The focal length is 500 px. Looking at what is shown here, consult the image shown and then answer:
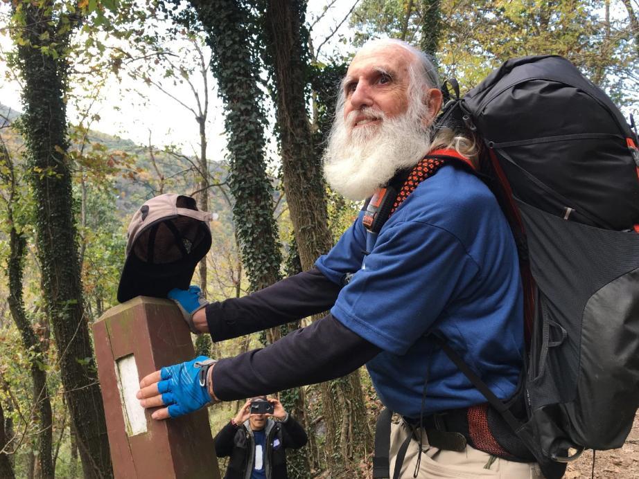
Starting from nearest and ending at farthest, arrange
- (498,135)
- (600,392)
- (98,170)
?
(600,392), (498,135), (98,170)

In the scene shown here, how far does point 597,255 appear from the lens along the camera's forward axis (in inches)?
58.4

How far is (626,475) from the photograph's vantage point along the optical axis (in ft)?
19.1

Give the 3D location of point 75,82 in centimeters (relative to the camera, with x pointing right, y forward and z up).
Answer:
(-512, 1042, 331)

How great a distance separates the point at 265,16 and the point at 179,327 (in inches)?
265

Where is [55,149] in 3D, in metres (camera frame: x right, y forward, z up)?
(-4.97, 9.34, 1.70)

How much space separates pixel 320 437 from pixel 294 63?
27.0 feet

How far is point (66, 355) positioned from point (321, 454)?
572 centimetres

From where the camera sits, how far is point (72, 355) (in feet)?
28.6

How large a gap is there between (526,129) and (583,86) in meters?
0.24

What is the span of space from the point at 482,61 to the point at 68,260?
41.2 feet

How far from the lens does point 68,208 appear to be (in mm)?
9406

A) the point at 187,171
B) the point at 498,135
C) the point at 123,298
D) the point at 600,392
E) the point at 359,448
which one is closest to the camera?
the point at 600,392

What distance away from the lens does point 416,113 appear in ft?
6.86

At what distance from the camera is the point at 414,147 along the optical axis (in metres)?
2.00

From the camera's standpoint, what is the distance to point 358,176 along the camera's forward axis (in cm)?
207

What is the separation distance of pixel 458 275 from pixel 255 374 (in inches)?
29.6

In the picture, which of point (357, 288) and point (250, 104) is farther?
point (250, 104)

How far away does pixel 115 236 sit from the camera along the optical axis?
1962 cm

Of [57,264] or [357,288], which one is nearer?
[357,288]

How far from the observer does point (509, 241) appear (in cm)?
170

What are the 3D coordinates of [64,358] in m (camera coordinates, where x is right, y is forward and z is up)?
(-4.42, 8.59, -2.06)
